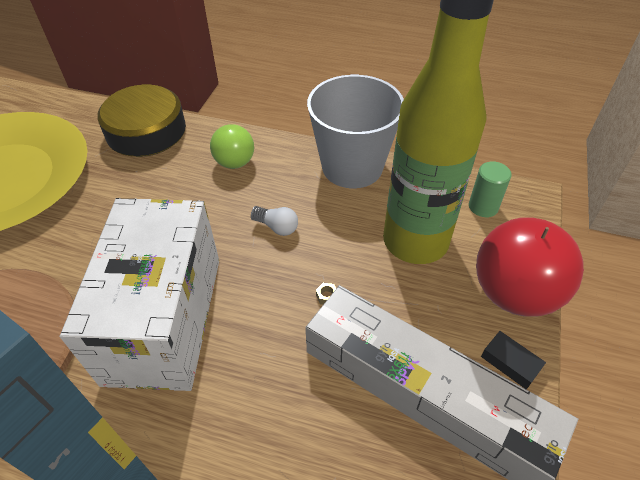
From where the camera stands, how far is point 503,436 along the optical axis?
32.4 centimetres

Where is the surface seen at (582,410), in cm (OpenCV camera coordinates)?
(57.1, 37.1, 114.5)

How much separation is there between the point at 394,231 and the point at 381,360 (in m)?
0.12

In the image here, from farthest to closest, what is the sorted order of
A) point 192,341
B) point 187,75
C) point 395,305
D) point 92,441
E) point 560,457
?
point 187,75 → point 395,305 → point 192,341 → point 560,457 → point 92,441

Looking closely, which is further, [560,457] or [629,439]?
[629,439]

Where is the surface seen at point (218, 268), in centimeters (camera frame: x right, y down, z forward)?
(-8.8, 2.5, 45.6)

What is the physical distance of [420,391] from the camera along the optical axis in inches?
13.49

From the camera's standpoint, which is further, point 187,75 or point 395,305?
point 187,75

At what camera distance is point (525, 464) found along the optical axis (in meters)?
0.32

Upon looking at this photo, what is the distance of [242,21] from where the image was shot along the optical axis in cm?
220.4

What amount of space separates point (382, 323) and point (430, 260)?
0.10m

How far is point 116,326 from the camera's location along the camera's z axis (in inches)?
13.08

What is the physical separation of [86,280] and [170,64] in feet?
4.90

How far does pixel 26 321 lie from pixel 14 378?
23.9cm

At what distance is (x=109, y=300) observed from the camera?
1.131 feet

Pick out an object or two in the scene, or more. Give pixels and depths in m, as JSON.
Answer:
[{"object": "box", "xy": [145, 296], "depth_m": 0.346}, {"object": "can", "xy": [142, 120], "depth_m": 0.530}]

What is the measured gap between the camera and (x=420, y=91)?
0.35m

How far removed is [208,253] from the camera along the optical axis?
0.42m
